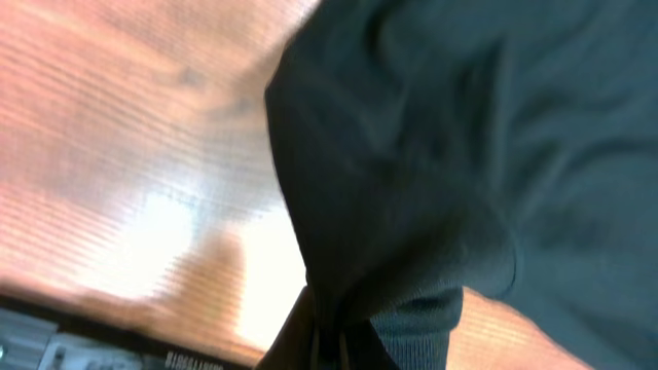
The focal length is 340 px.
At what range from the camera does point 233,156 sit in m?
0.232

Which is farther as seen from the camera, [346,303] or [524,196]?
[524,196]

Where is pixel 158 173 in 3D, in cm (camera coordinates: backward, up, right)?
(-23.0, 0.9, -11.8)

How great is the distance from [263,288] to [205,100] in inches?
6.01

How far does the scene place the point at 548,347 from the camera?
34.5 cm

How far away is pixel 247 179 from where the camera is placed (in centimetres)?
23.9

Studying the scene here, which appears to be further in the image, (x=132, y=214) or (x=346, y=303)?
(x=132, y=214)

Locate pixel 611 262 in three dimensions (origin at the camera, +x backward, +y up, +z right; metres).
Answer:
(-0.294, -0.068, 0.251)

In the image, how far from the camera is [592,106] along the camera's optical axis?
24.9 cm

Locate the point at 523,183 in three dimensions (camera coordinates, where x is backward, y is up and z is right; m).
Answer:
(-0.263, 0.002, 0.154)

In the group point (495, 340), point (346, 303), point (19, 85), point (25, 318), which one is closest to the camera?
point (346, 303)

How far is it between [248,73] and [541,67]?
0.672 ft

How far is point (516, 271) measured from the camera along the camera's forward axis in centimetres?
28.3

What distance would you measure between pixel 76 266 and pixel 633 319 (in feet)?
1.607

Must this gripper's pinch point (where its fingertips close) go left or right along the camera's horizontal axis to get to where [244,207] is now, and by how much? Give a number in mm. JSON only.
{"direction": "left", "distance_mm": 62}

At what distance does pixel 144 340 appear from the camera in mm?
275

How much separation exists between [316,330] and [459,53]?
0.706ft

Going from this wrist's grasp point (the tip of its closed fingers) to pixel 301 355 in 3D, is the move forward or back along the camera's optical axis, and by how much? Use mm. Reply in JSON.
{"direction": "back", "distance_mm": 36}

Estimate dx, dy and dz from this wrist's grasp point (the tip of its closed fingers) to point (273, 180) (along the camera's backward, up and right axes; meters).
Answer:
(-0.147, 0.038, -0.039)

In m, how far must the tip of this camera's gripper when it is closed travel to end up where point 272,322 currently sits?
0.214

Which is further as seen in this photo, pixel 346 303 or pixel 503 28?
pixel 503 28

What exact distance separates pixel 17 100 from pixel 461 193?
30.3cm

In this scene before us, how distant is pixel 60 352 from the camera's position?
23.6 cm

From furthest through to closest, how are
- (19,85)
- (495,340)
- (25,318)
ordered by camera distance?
(495,340), (25,318), (19,85)

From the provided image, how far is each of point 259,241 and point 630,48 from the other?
0.304 metres

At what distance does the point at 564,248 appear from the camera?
285 millimetres

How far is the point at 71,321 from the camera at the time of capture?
0.257 meters
